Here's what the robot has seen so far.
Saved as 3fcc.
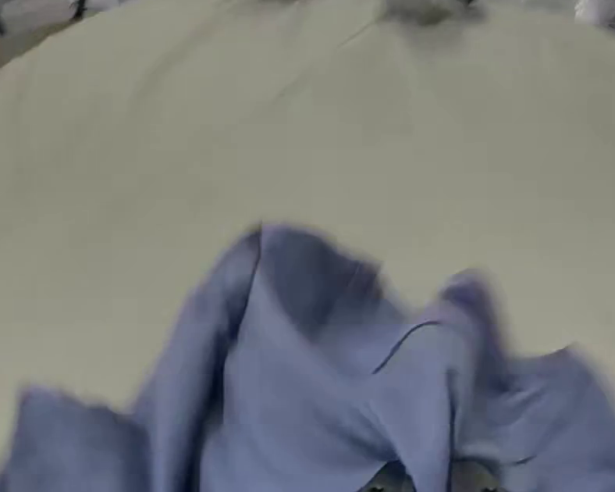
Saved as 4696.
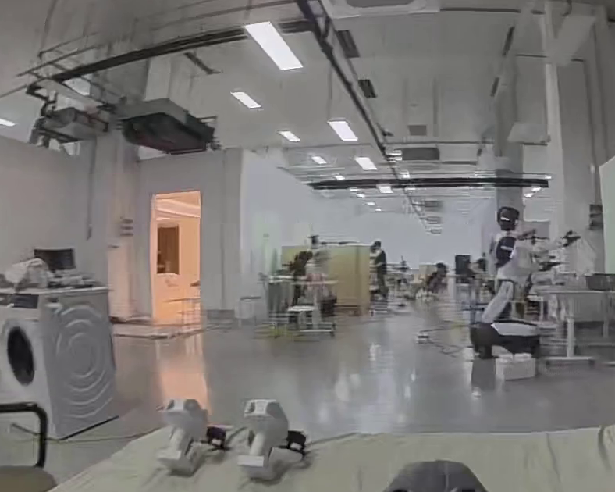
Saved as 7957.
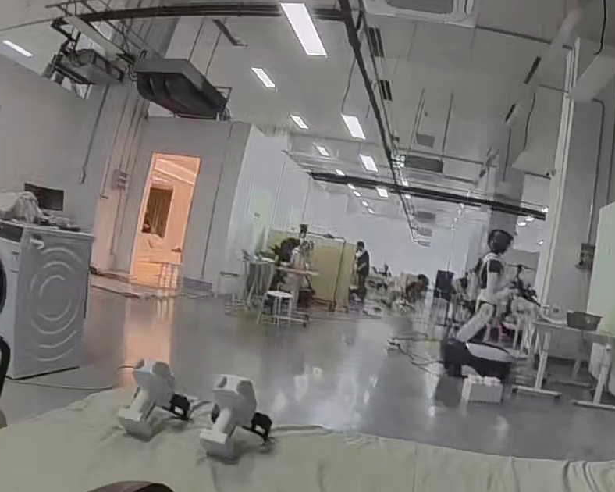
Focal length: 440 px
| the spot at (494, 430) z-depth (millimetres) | 2662 |
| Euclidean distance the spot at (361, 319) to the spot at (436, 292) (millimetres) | 1329 |
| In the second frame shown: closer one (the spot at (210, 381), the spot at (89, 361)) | spot at (89, 361) |
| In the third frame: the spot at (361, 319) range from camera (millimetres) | 7085 |
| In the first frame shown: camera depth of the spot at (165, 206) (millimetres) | 310 |
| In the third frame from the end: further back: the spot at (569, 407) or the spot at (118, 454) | spot at (569, 407) |
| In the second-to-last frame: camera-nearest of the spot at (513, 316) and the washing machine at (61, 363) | washing machine at (61, 363) |
